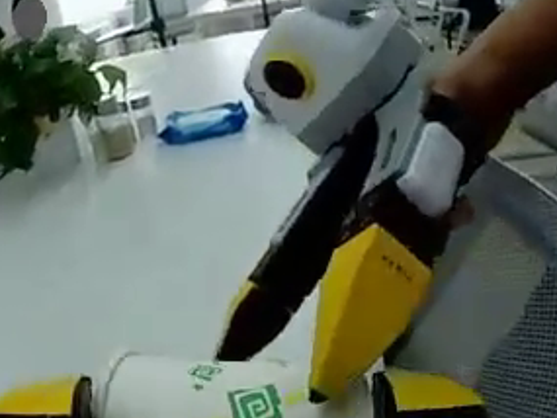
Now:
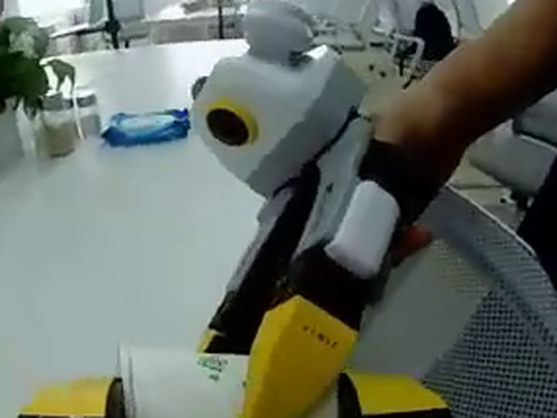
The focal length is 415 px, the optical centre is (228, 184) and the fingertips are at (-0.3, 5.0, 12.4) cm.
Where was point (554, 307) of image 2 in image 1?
out of view
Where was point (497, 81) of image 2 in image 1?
[545, 39]
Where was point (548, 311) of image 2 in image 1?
out of view
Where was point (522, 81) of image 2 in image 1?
out of view
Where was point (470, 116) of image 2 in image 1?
[520, 74]
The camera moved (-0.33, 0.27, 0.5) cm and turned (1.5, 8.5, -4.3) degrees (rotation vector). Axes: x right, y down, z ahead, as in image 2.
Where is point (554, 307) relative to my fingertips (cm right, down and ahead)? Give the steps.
Match in image 1: out of view, so can't triangulate
Depth: about 16.9 cm
Right of the camera: about 18.1 cm
Down from the camera: about 6.8 cm
From the fingertips = (right, down, depth) - fingertips = (18.1, 6.8, 16.9) - (-0.3, 5.0, 12.4) = (18.4, 1.8, 4.5) cm
If I closed now, would that point be between the fingertips? no
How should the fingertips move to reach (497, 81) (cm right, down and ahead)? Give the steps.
Match in image 1: (545, 39)
Lens distortion: too large to triangulate
Depth: about 21.9 cm
Right of the camera: about 17.3 cm
Down from the camera: about -6.7 cm
From the fingertips = (right, down, depth) - fingertips = (17.3, -6.7, 21.9) - (-0.3, 5.0, 12.4) = (17.6, -11.7, 9.5) cm
If I closed now, would that point be between the fingertips? no
